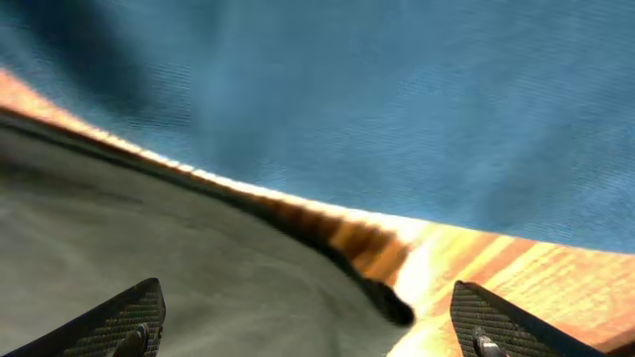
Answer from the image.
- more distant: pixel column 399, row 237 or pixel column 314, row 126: pixel column 399, row 237
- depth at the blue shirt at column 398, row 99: 3.5in
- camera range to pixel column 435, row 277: 5.3in
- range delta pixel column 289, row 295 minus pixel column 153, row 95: 2.3in
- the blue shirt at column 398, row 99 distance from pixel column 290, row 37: 1.3in
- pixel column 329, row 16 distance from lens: 3.1in
